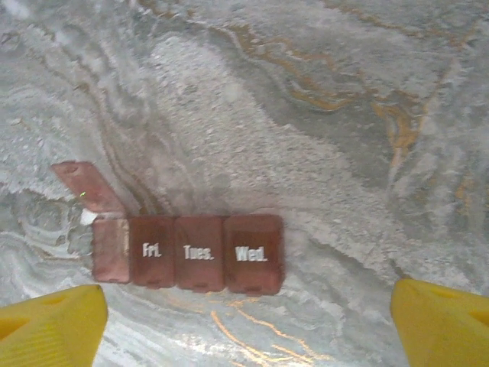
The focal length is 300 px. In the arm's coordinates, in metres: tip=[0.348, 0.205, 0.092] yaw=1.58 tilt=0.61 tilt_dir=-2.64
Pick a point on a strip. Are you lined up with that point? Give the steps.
Strip: at (192, 252)
Where the gripper would land if lowered vertically: (284, 264)
Offset right in the picture ≈ -0.047 m
Offset up in the picture ≈ 0.005 m
Picture right, in the arm's axes = (cos(yaw), sin(yaw)) = (cos(1.58), sin(1.58)) = (-0.009, 1.000)
Picture up, in the arm's axes = (-sin(yaw), cos(yaw)) = (-1.000, -0.009)
Move = offset right × picture right + offset up × picture up = -0.047 × (-0.009, 1.000) + 0.005 × (-1.000, -0.009) = (-0.005, -0.047) m
Target = tip + move = (0.348, 0.205) + (-0.005, -0.047) = (0.343, 0.158) m
Distance to move = √((-0.005)² + (-0.047)²) = 0.047 m
Lined up (within 0.02 m)? 0.047 ≥ 0.02, so no
